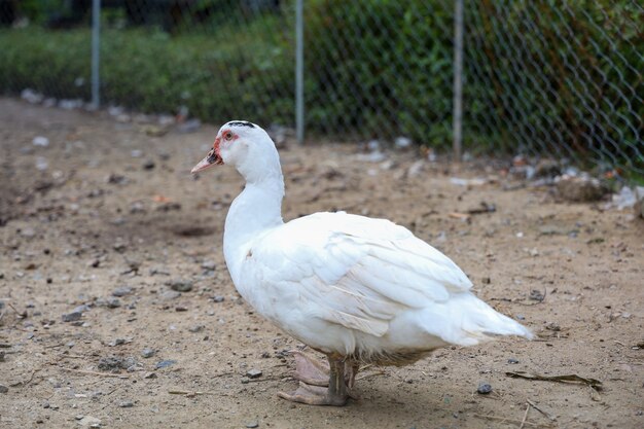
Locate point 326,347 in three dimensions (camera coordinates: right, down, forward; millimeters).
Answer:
(16, 464, 2957)

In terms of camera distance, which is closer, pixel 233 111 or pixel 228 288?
pixel 228 288

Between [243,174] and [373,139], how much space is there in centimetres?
413

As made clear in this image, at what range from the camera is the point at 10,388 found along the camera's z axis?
3.23m

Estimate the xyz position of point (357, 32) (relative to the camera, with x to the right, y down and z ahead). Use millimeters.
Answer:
(302, -1547, 7188)

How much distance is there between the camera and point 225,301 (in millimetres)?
4184

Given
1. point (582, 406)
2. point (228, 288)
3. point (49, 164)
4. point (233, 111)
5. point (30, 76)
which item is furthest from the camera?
point (30, 76)

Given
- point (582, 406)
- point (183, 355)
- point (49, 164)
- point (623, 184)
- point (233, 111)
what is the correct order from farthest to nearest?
1. point (233, 111)
2. point (49, 164)
3. point (623, 184)
4. point (183, 355)
5. point (582, 406)

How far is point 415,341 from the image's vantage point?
9.20 ft

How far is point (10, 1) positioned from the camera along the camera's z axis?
1234 centimetres

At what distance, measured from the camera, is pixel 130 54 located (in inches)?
382

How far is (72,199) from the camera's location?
19.9 feet

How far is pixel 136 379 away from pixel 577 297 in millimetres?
2070

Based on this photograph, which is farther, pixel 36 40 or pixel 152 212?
pixel 36 40

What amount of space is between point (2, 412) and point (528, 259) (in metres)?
2.75

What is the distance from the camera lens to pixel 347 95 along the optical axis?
7418 mm

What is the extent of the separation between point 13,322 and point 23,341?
24 cm

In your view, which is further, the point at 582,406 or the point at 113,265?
the point at 113,265

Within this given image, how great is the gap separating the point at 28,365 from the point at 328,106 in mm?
4563

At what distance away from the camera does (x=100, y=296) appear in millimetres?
4258

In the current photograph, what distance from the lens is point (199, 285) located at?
4418mm

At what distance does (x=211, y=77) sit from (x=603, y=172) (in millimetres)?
4470

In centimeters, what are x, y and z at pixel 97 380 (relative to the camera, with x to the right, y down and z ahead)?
(-89, 65, 334)
